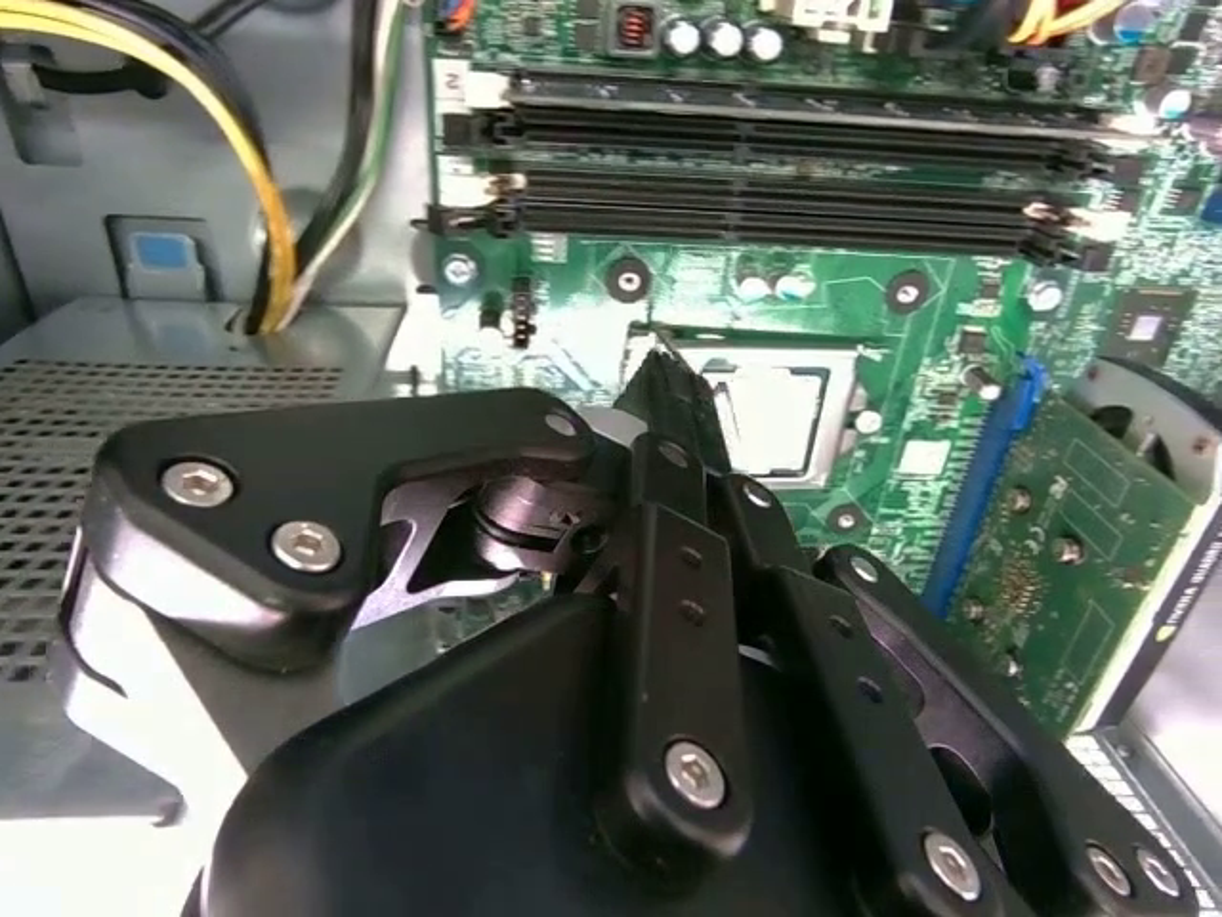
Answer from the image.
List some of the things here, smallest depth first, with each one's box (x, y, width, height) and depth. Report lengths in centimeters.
1. black RAM slot: [506, 71, 617, 68]; 16.0 cm
2. black cable: [246, 0, 132, 334]; 17.0 cm
3. black RAM slot: [458, 107, 644, 71]; 17.1 cm
4. black cable: [32, 0, 235, 99]; 17.4 cm
5. white cable: [277, 0, 126, 331]; 17.4 cm
6. black RAM slot: [527, 166, 506, 54]; 17.9 cm
7. black RAM slot: [521, 204, 502, 52]; 18.5 cm
8. green expansion card: [951, 395, 244, 337]; 18.7 cm
9. green motherboard: [428, 0, 794, 732]; 19.2 cm
10. blue expansion slot: [922, 357, 124, 262]; 21.2 cm

